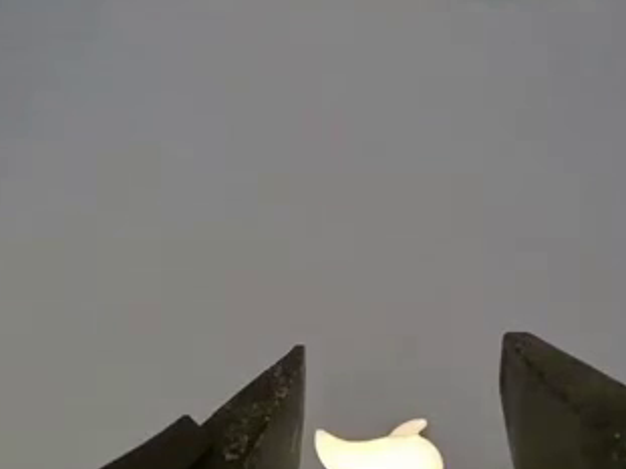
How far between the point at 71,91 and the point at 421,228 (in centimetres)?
14.4

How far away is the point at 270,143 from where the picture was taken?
0.22 m

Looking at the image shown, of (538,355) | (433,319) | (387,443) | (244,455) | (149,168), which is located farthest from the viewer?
(149,168)

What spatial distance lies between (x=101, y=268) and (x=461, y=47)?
151 millimetres

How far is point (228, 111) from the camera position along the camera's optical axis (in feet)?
0.77

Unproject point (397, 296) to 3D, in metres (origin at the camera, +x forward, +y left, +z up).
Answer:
(0.184, -0.024, -0.018)

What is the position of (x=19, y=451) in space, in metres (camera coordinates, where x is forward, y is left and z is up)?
(0.167, 0.075, -0.056)

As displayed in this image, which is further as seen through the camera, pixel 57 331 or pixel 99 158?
pixel 99 158

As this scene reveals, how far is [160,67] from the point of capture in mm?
252

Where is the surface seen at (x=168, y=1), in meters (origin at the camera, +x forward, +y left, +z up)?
(0.277, 0.060, 0.098)

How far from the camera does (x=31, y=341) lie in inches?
7.32

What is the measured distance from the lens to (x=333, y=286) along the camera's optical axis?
18.8 centimetres

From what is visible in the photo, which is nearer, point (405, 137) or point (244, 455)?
point (244, 455)

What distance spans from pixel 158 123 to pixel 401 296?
11.0 cm

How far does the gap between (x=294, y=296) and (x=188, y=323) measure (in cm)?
3.1

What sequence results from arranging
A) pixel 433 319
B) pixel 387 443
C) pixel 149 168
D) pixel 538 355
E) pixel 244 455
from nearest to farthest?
pixel 244 455 → pixel 538 355 → pixel 387 443 → pixel 433 319 → pixel 149 168

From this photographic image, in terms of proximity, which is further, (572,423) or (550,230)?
(550,230)

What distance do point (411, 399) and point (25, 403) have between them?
103 millimetres

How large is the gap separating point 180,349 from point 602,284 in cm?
11.9

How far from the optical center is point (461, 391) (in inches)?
6.52

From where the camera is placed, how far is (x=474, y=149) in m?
0.21

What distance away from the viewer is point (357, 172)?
212mm

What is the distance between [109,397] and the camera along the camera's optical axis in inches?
6.83
